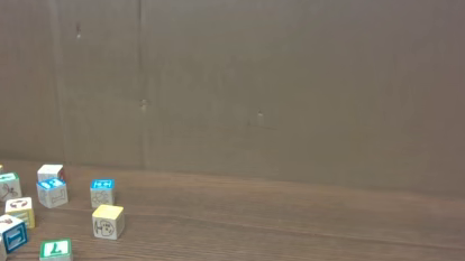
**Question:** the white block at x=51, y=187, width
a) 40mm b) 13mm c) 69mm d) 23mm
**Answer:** a

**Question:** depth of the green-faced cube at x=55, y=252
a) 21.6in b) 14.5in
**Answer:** b

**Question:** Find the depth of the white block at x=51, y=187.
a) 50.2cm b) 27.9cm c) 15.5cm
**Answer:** a

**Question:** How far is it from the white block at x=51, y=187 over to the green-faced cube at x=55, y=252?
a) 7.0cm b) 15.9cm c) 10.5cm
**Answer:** b

